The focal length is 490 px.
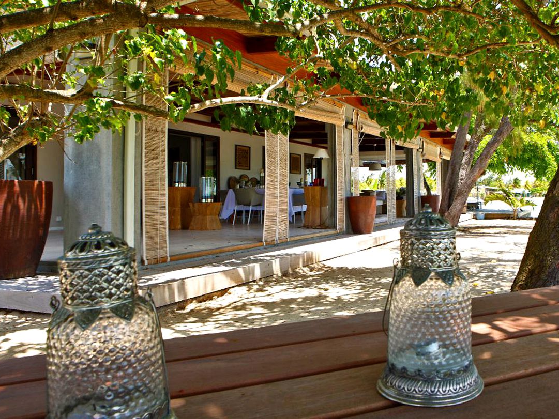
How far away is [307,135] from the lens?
13041mm

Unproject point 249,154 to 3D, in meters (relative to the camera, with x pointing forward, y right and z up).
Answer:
(12.61, -0.76, 1.43)

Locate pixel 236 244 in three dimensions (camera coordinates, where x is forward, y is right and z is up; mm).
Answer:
(6529, -571, -468)

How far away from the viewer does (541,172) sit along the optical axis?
19800mm

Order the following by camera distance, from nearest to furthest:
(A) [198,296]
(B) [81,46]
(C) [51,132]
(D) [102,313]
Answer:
(D) [102,313], (C) [51,132], (B) [81,46], (A) [198,296]

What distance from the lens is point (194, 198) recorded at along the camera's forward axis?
10.6 m

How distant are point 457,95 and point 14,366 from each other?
3431mm

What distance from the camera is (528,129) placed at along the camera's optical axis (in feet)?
42.2

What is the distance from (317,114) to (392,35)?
395 cm

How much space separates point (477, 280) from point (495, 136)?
3.21m

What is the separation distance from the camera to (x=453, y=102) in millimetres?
3588

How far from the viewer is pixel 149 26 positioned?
9.24ft

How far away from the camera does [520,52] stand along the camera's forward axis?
3977 millimetres

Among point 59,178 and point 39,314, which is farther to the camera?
point 59,178

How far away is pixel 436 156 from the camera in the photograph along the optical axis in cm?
1553

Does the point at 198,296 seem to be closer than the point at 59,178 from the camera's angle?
Yes

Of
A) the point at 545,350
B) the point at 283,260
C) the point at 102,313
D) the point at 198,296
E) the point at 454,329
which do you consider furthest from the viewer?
the point at 283,260

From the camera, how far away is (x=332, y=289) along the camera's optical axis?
5.18m

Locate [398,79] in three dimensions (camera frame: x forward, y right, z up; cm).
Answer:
(416, 104, 114)

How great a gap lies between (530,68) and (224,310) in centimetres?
356

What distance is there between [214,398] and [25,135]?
2.08 m

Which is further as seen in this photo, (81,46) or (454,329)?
(81,46)

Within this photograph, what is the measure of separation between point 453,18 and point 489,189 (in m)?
21.0
